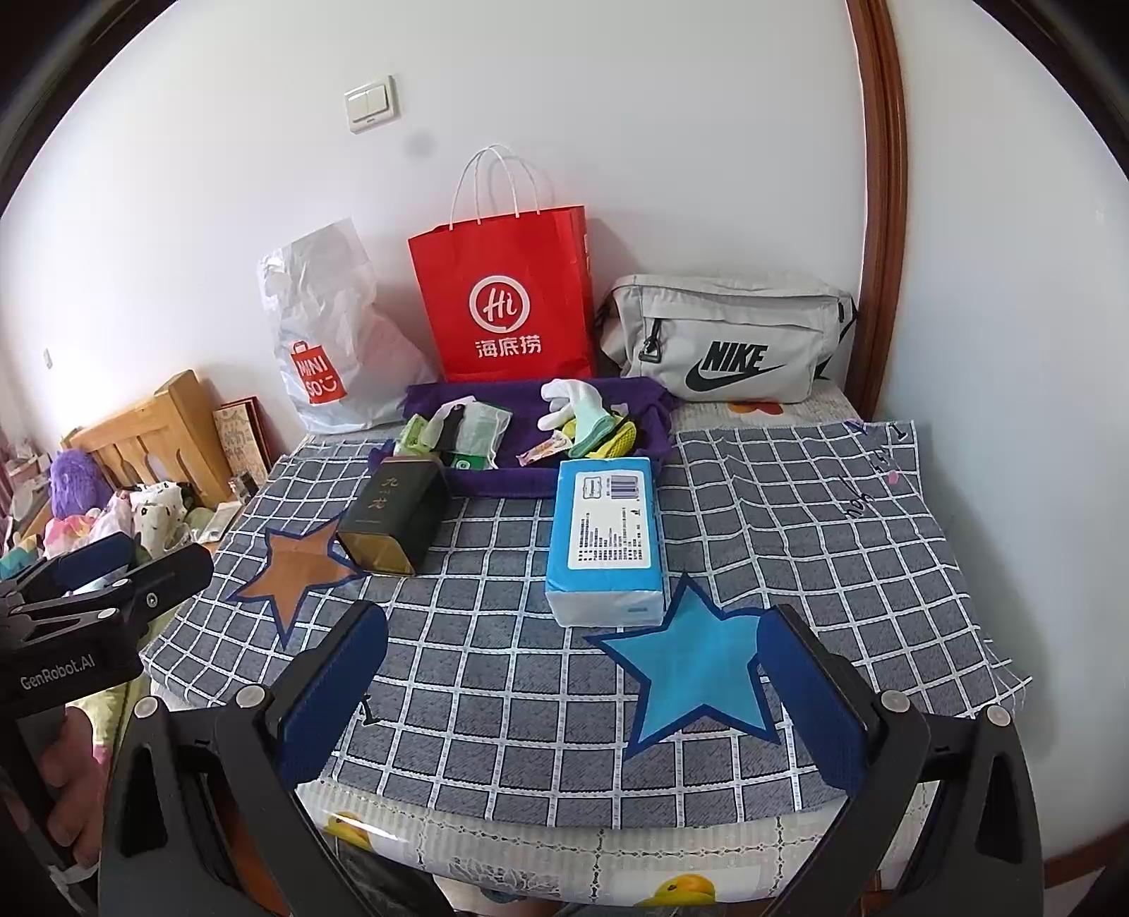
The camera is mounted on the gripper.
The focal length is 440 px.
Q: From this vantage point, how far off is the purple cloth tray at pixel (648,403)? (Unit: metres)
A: 0.544 m
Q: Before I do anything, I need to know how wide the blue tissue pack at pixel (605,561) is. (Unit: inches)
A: 3.4 in
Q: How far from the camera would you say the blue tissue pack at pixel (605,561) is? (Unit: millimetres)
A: 333 mm
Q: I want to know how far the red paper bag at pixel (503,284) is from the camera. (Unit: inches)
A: 21.2 in
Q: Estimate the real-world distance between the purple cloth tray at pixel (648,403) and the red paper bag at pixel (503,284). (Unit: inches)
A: 9.9 in
